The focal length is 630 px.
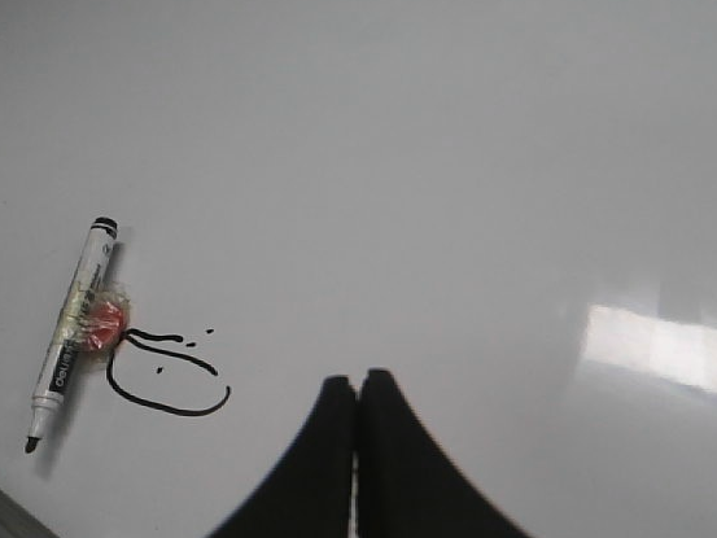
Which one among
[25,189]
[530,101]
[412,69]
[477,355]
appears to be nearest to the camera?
[477,355]

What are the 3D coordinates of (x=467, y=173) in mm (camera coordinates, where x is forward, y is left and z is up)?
(336, -58, 51)

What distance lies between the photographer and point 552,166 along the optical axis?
320 millimetres

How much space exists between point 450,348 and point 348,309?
2.27 inches

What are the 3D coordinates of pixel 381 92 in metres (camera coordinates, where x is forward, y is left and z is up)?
(0.387, -0.014, 0.108)

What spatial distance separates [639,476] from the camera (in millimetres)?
242

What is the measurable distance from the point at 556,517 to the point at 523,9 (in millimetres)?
286

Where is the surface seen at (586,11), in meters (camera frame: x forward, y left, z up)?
(0.362, -0.132, 0.149)

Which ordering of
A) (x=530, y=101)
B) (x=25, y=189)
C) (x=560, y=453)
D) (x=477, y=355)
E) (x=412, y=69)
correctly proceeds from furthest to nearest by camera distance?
(x=25, y=189) > (x=412, y=69) > (x=530, y=101) > (x=477, y=355) > (x=560, y=453)

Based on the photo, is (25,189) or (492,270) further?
(25,189)

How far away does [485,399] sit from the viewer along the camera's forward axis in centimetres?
27.6

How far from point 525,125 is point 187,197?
0.209 metres

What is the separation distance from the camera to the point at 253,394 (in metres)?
0.315

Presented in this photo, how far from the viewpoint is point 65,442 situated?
0.339m

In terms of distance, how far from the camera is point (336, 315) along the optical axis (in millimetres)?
321

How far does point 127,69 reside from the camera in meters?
0.487

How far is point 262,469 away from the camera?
295 mm

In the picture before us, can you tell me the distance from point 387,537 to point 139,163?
0.402 meters

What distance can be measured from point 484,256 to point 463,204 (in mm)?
34

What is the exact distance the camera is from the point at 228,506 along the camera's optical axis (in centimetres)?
29.2

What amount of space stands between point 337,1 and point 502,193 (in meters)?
0.212

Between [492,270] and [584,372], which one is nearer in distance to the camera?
[584,372]

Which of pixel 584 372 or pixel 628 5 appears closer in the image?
pixel 584 372
